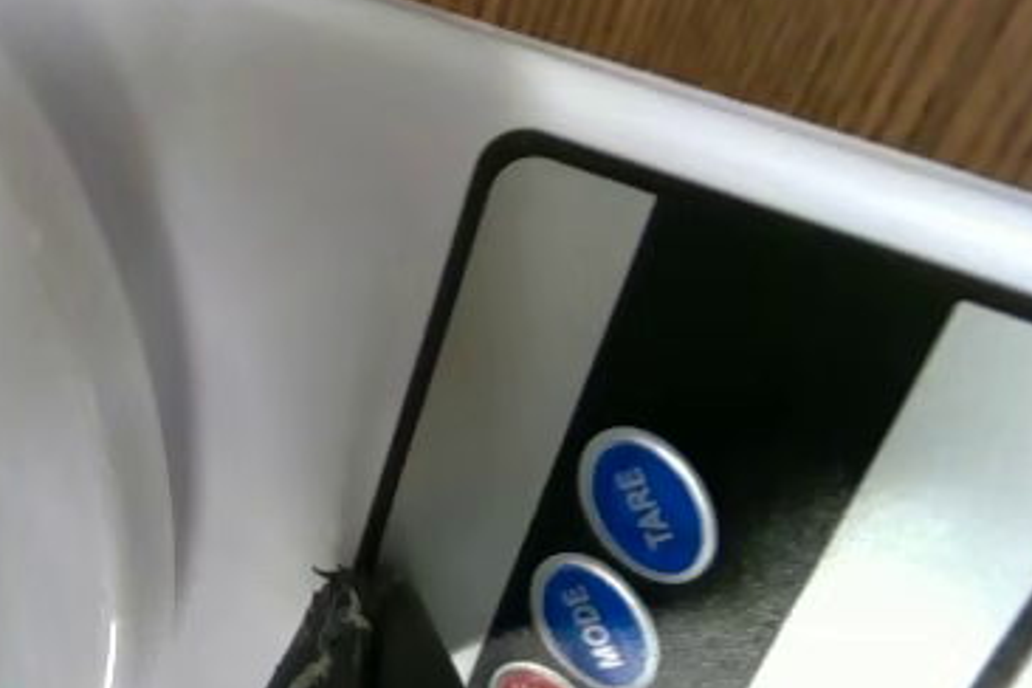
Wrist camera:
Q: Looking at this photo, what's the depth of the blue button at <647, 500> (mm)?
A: 82
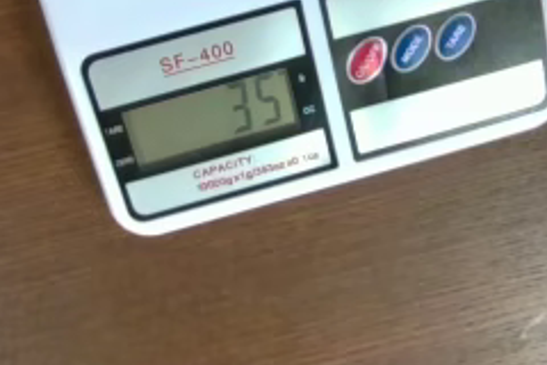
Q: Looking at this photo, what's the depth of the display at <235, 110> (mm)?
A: 229
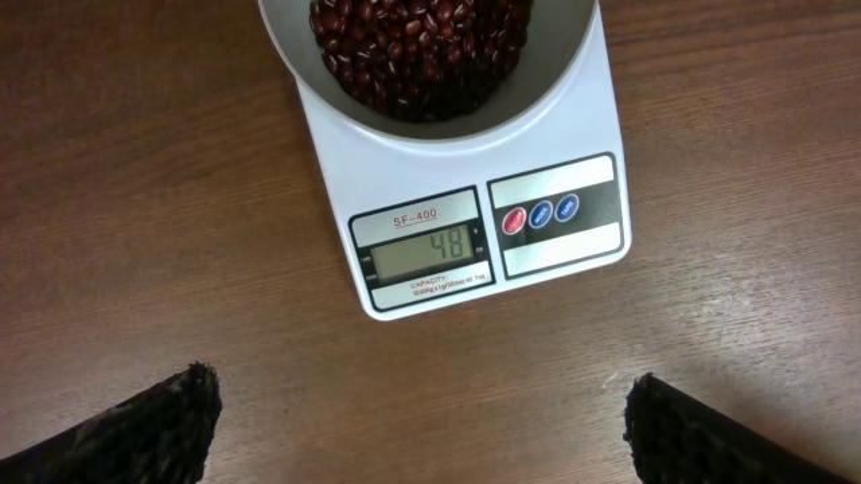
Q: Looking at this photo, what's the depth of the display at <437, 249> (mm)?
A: 231
